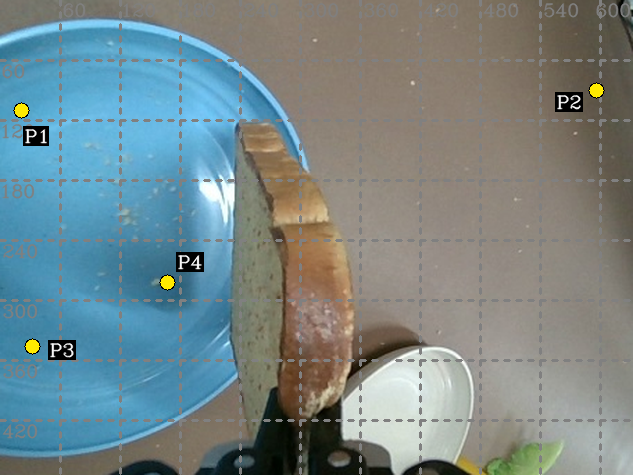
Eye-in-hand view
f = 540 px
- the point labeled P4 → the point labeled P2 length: 43.6 cm
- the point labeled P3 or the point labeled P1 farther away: the point labeled P3
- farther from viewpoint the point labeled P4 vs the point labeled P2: the point labeled P2
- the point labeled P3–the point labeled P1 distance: 10.6 cm
